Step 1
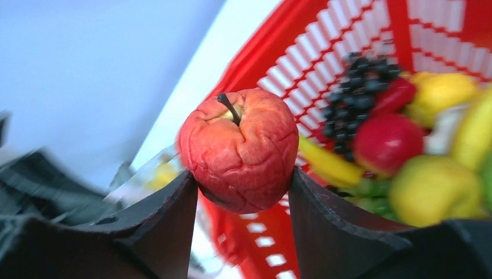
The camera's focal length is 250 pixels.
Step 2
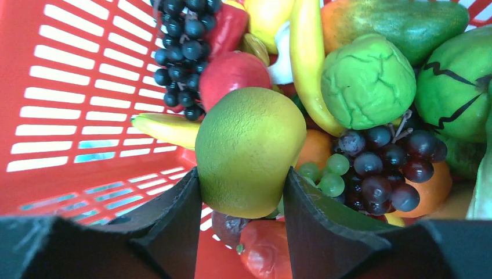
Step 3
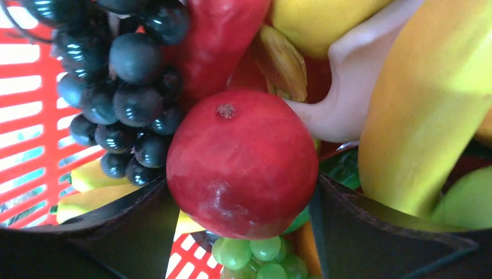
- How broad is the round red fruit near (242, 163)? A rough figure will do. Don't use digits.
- Sixty-six millimetres.
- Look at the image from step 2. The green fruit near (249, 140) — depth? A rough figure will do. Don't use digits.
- One hundred fifteen millimetres.
